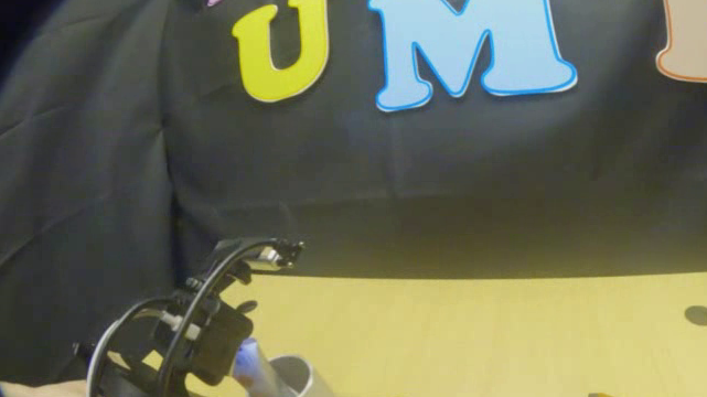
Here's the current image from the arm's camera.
In this photo, does point (295, 87) lie less than 200cm from the point the shot was taken from? Reply YES or NO.

YES

Guess how far point (623, 115) is from the lens. A rough figure will do.

about 43cm

distance camera point (384, 158)
A rough figure will do.

about 68cm

Point (472, 54) vs point (210, 154), which is nearer the lens?

point (472, 54)

Along the viewing direction, how far away is point (618, 223)? A rough figure will do.

about 47cm

Depth of point (255, 82) from the viewer? A rough figure will do.

about 84cm

Distance from point (384, 158) to point (618, 223)? A rough figure will do.

about 46cm

